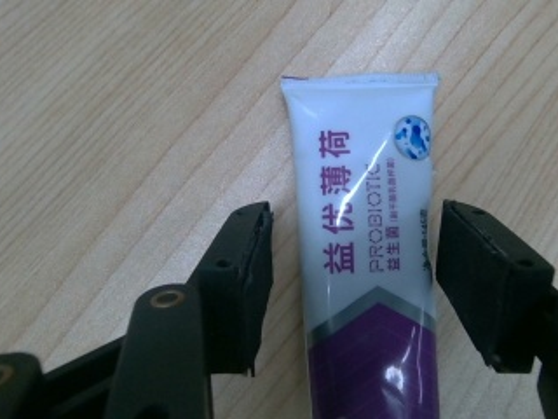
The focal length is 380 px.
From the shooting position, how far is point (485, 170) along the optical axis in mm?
111

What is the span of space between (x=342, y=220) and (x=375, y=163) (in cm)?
1.8

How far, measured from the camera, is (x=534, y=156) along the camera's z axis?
0.360 ft

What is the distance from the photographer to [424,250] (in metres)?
0.097

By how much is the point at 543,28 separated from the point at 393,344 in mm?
109

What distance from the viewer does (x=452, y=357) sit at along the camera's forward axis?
0.356 feet

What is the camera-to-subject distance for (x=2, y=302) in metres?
0.122

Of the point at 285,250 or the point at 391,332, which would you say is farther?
the point at 285,250

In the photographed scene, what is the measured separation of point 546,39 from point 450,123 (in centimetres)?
4.2

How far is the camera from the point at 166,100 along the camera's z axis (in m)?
0.122

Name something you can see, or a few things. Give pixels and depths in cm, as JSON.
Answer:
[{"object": "toothpaste tube", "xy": [370, 254], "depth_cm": 9.6}]

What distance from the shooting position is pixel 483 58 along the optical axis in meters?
0.113

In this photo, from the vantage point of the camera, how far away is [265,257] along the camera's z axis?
0.090m

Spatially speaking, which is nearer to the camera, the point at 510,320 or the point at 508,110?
the point at 510,320

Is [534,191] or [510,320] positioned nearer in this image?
[510,320]

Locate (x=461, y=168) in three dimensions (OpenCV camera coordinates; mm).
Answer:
(56, -13, 112)

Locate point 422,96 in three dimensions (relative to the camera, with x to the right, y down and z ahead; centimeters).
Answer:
(4.1, -3.2, 10.4)

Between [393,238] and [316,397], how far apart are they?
45 mm
